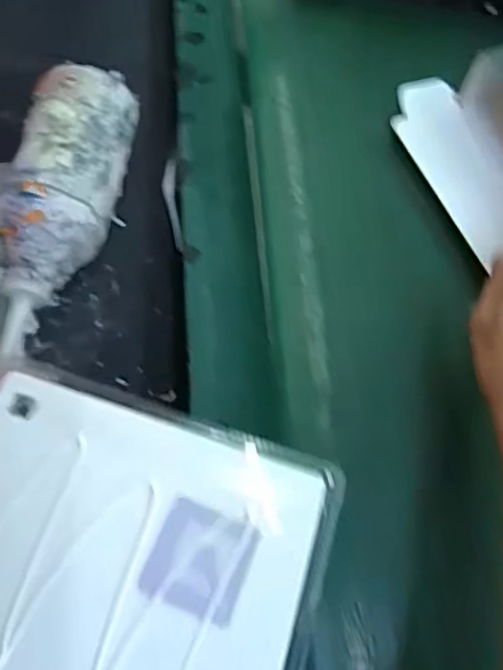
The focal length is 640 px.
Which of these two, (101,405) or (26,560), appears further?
(101,405)

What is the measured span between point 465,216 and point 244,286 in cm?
17.6

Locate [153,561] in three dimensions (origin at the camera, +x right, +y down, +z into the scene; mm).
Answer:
(-41, 93, 280)

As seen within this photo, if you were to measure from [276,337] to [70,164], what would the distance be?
17.5 cm

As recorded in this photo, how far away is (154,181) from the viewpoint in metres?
0.49

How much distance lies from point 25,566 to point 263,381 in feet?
0.57

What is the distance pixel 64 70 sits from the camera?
0.43 m

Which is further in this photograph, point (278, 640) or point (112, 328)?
point (112, 328)

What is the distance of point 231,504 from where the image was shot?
29.2 cm

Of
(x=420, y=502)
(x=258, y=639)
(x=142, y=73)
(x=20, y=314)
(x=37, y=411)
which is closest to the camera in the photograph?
(x=258, y=639)

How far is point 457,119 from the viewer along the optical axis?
0.49m

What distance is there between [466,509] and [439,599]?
5.9 cm

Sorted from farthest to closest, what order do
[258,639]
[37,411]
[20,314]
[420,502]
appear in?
[420,502], [20,314], [37,411], [258,639]

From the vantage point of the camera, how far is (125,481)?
11.45 inches

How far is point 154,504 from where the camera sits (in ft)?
0.95

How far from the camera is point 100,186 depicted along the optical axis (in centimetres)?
42.0

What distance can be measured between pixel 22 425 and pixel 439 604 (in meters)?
0.28

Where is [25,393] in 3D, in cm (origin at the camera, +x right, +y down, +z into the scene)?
(-10.6, 2.6, 30.5)

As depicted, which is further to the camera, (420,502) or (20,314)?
(420,502)

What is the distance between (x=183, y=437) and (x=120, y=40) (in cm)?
39.4

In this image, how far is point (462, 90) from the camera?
1.623ft

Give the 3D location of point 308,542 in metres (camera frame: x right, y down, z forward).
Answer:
(0.025, 0.089, 0.291)

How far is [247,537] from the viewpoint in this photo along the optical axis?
28.8 centimetres
